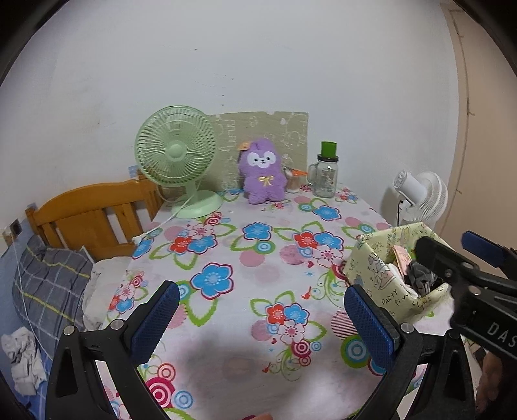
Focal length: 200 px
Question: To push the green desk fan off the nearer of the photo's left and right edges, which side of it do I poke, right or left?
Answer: right

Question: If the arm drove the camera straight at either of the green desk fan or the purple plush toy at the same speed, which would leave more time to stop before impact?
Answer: the purple plush toy

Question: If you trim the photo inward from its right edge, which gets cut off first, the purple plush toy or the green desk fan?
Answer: the purple plush toy

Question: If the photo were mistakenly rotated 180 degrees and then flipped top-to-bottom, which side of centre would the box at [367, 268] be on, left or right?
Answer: left

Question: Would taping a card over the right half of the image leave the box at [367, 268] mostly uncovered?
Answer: no

